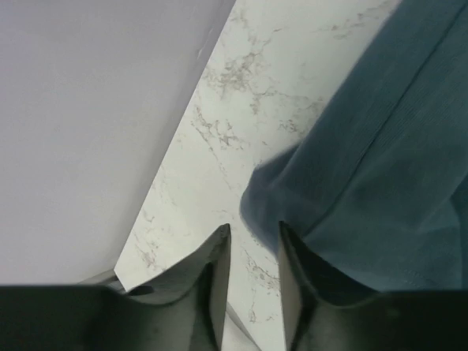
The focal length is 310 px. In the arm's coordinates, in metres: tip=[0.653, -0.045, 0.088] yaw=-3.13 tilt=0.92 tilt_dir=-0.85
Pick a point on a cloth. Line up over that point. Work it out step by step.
Cloth: at (391, 187)
Spot straight below the gripper: (262, 225)
Error right in the image: about 0.051 m
Error up in the image: about 0.021 m
Image right, in the arm's axes = (cos(yaw), sin(yaw)) = (cos(-3.13), sin(-3.13)) = (-1.000, -0.012)
Image up, in the arm's axes = (-sin(yaw), cos(yaw)) = (0.012, -1.000)
Move = error right * image right + error up * image up = 0.051 * (-1.000, -0.012) + 0.021 * (0.012, -1.000) = (-0.051, -0.022) m
New position = tip + move = (0.653, -0.045) + (-0.051, -0.022) = (0.602, -0.067) m
Length of the move = sqrt((-0.051)^2 + (-0.022)^2) = 0.056 m
Lined up to begin with (within 0.02 m)? 0.056 >= 0.02, so no
